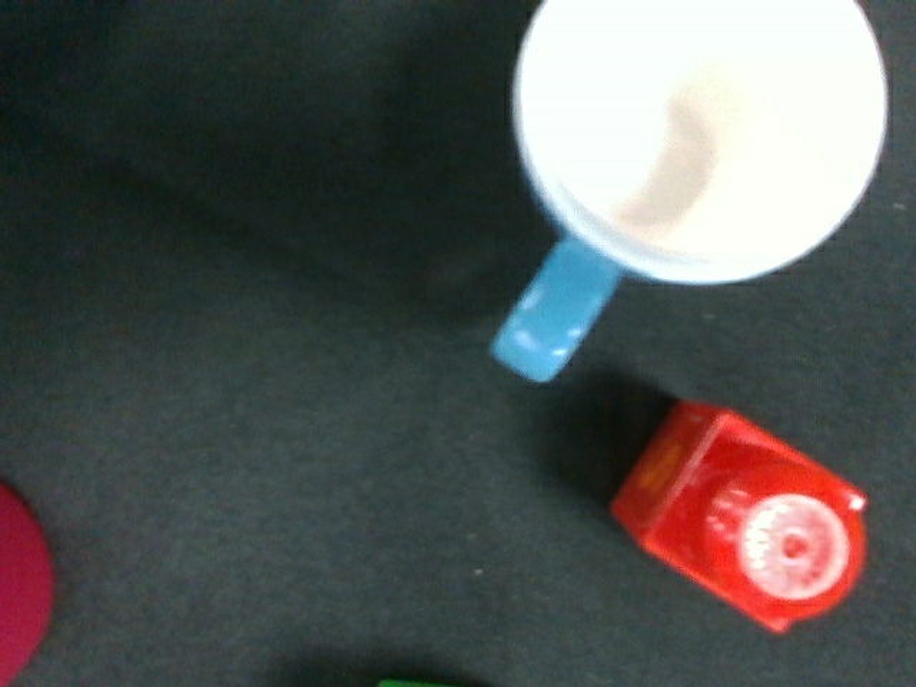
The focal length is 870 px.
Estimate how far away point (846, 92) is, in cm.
15.2
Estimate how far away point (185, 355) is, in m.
0.207
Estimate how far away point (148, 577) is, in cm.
20.7
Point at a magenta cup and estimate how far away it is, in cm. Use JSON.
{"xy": [17, 587], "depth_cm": 18.9}
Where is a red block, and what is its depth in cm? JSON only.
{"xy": [744, 515], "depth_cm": 15.0}
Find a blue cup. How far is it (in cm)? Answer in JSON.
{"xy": [702, 129], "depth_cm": 19.5}
